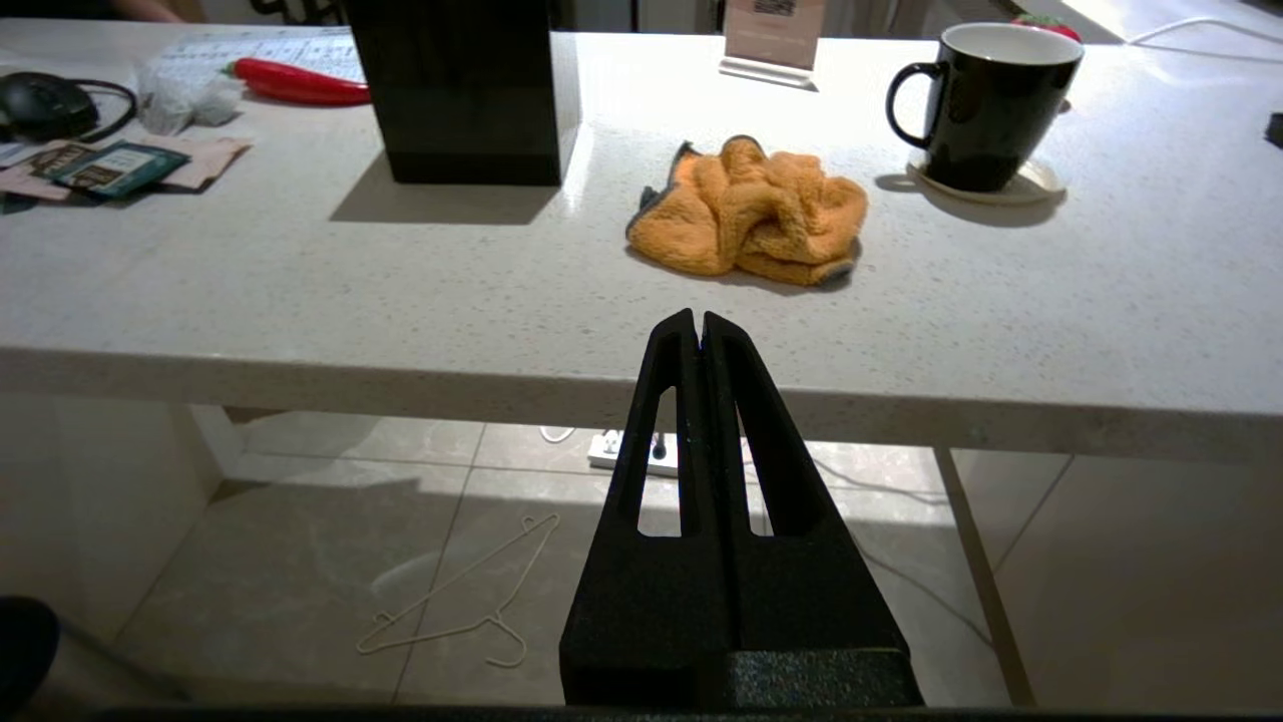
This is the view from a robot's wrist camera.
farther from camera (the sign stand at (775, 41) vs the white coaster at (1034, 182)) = sign stand
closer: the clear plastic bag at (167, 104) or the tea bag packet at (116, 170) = tea bag packet
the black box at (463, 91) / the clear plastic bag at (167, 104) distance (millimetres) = 319
